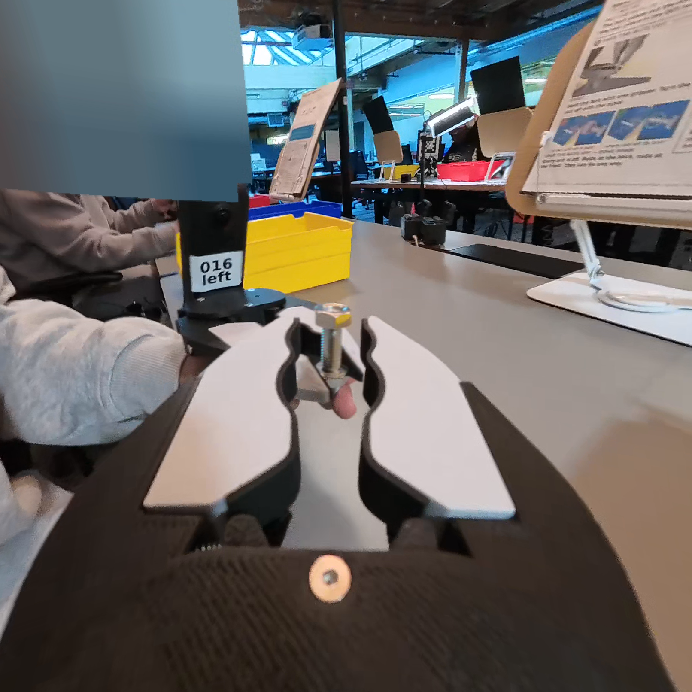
the bolt seen at (332,340) distance from lens (centimeters) ... 16.4
d(the bolt seen at (332,340), the spot at (291,293)) (centimeters) ... 46.7
distance camera to the spot at (500,82) (centimeters) ... 176.3
far object the spot at (354,396) vs the spot at (218,517) ... spot at (354,396)
the spot at (629,500) distance from viewpoint (centimeters) ... 23.1
